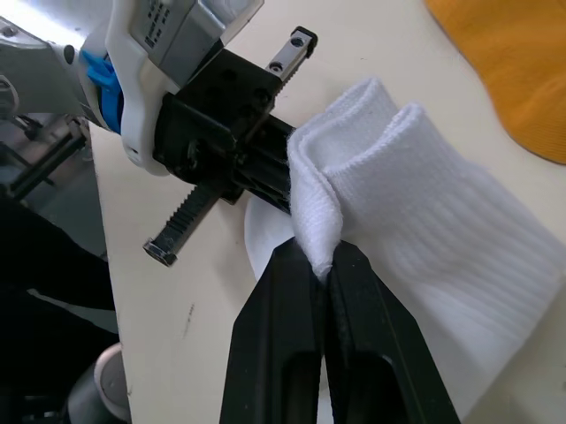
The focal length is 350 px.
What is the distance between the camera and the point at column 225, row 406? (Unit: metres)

0.054 m

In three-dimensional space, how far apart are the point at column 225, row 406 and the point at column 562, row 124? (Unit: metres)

0.160 m

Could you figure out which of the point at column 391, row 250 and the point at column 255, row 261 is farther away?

the point at column 255, row 261

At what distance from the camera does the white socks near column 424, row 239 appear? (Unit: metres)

0.092 m

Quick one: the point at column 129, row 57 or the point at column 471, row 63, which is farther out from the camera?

the point at column 471, row 63

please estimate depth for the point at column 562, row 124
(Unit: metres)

0.136 m

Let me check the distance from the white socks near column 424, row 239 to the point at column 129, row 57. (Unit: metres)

0.101 m

